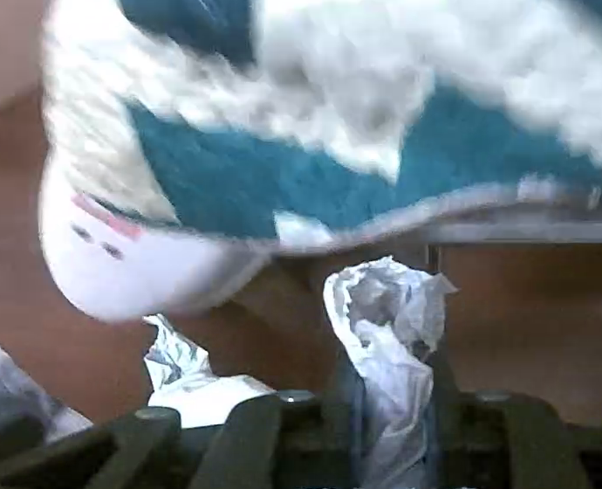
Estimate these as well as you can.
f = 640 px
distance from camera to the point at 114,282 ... 49.7 centimeters
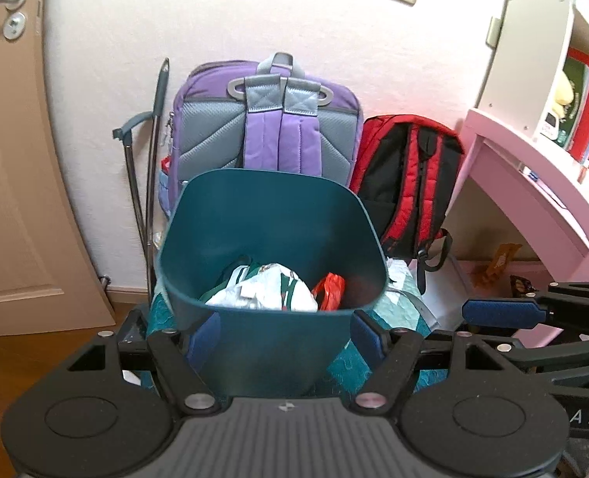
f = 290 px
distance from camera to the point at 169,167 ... 44.9 centimeters
